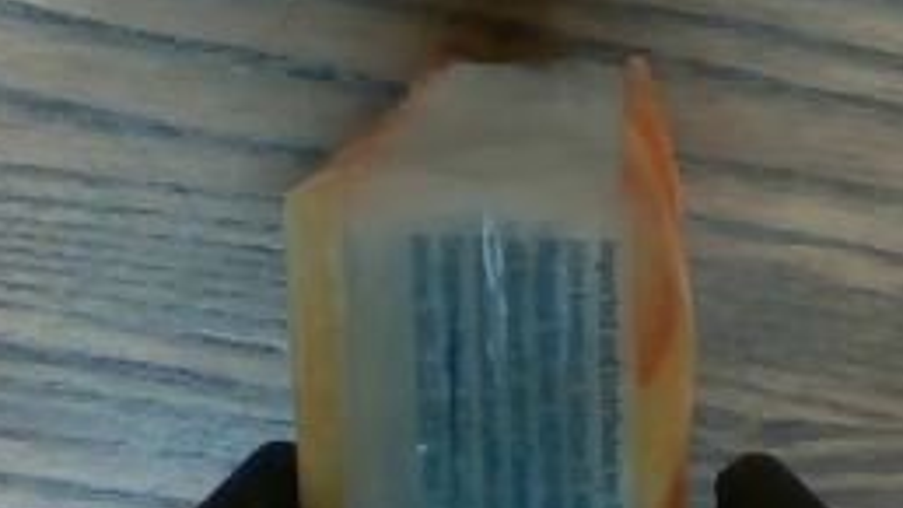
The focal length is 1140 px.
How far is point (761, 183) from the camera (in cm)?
12.9
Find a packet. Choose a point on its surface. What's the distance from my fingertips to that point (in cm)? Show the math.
Where the fingertips would meet: pixel (527, 507), depth: about 9.5 cm
Packet: pixel (488, 268), depth: about 7.1 cm
Ahead = object depth - fingertip depth = 7.1 - 9.5 = -2.4 cm
Right of the fingertips: about -0.2 cm
Down from the fingertips: about -2.4 cm
Total distance = sqrt(ahead^2 + right^2 + down^2) = sqrt((-2.4)^2 + (-0.2)^2 + (-2.4)^2) = 3.4 cm
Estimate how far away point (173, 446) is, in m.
0.132
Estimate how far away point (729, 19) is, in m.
0.125
